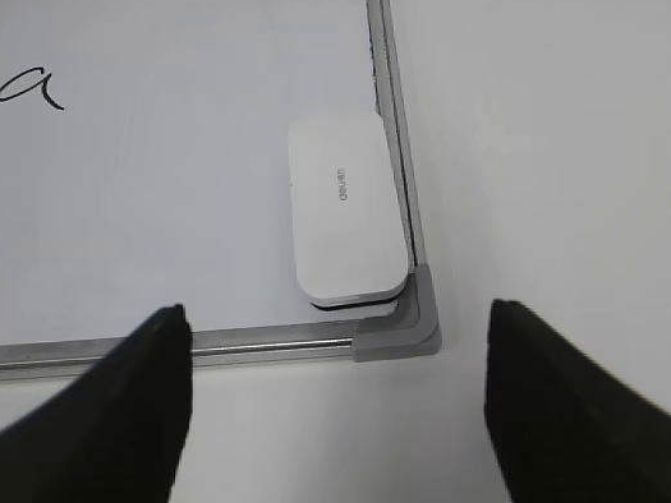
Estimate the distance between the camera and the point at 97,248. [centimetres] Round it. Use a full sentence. The point at 97,248 has a depth from the camera of 39cm.
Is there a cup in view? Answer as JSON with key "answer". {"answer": "no"}
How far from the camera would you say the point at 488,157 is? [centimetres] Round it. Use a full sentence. From where the picture was taken, the point at 488,157 is about 40cm away.
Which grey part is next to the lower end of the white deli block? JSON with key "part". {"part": "the corner piece of the frame"}
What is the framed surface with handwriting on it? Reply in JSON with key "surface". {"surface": "whiteboard"}
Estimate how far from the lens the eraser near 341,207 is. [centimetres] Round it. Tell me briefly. Measured from the camera, the eraser near 341,207 is 35cm away.
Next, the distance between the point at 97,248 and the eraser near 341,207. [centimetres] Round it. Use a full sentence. The estimated distance from the eraser near 341,207 to the point at 97,248 is 15cm.
